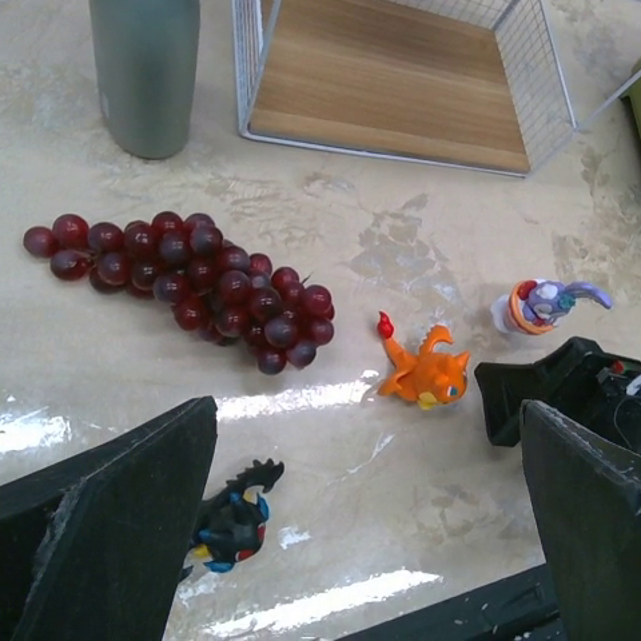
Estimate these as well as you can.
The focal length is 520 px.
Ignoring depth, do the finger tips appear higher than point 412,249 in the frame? no
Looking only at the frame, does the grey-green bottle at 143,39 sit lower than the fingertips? no
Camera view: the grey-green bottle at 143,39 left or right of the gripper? left
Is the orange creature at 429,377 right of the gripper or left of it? right
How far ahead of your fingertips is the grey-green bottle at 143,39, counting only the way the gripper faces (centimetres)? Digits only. 23.9
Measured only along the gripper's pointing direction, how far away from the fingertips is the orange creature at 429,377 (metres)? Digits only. 0.141
